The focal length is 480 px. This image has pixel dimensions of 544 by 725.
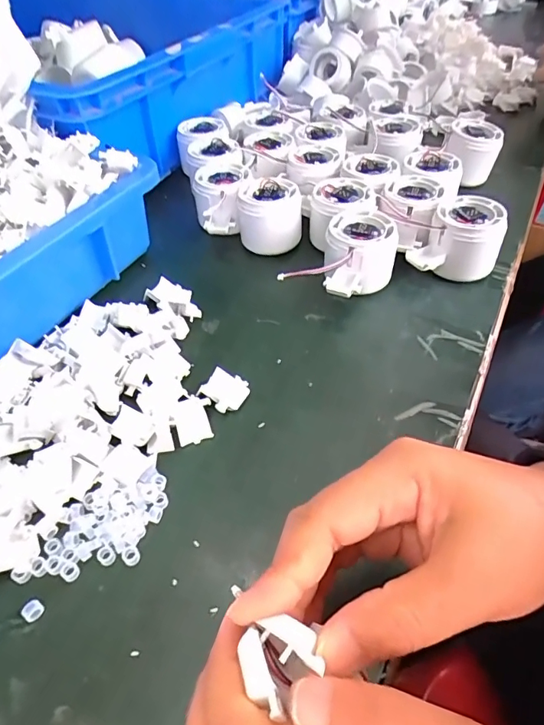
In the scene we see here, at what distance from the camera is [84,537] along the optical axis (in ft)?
0.870

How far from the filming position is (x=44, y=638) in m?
0.235

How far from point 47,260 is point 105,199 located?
0.065 m

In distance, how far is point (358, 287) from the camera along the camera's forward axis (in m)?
0.380

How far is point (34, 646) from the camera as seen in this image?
0.233 m

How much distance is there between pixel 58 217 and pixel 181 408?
0.173 m

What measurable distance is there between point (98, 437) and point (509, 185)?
541 mm

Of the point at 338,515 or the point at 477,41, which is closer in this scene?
the point at 338,515

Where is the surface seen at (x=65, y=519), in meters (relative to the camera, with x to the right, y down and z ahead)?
(-0.118, 0.090, 0.275)

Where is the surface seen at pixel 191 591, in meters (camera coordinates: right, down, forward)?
(-0.042, 0.119, 0.249)

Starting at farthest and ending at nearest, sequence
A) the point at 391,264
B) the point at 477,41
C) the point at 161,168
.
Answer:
the point at 477,41 > the point at 161,168 > the point at 391,264

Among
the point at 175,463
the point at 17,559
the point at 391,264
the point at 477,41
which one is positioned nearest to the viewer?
the point at 17,559

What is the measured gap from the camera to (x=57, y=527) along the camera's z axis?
10.70 inches

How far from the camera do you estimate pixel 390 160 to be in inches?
18.40

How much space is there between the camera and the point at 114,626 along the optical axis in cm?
23.9

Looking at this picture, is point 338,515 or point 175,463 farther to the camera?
point 175,463

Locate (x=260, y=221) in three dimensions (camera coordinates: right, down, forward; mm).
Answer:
(-10, -125, 427)

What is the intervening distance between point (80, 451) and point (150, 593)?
93mm

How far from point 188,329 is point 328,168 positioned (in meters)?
0.220

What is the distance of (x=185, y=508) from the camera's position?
0.925 ft

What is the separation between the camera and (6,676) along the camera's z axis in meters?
0.225

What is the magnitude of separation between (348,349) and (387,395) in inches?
2.11

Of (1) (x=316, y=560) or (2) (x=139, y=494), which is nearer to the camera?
(1) (x=316, y=560)
